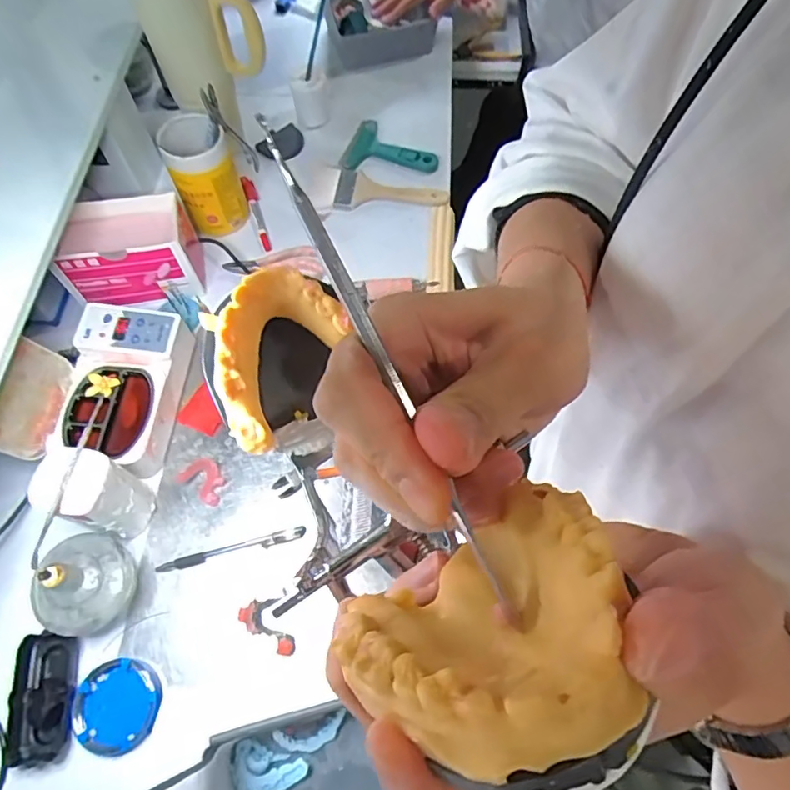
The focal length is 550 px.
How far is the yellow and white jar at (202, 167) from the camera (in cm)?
72.1
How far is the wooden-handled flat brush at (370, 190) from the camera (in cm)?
79.4
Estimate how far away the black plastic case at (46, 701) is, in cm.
52.3
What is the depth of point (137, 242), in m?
0.64
